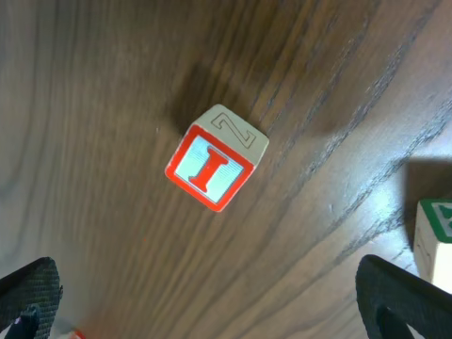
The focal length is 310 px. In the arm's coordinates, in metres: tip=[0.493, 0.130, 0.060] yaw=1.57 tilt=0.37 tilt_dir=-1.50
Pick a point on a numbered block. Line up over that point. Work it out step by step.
Numbered block: pixel (217, 155)
Where the gripper would land: (254, 182)
Offset right in the image ≈ -0.008 m
Offset up in the image ≈ 0.026 m
Image right, in the arm's axes = (cos(yaw), sin(yaw)) = (cos(1.57), sin(1.57)) = (0.001, 1.000)
Image up, in the arm's axes = (-sin(yaw), cos(yaw)) = (-1.000, 0.001)
Move = offset right × image right + offset up × image up = -0.008 × (0.001, 1.000) + 0.026 × (-1.000, 0.001) = (-0.026, -0.008) m
Target = tip + move = (0.493, 0.130) + (-0.026, -0.008) = (0.467, 0.122) m
Distance to move = √((-0.026)² + (-0.008)²) = 0.027 m
Lined up before the move (within 0.02 m)? 0.027 ≥ 0.02, so no
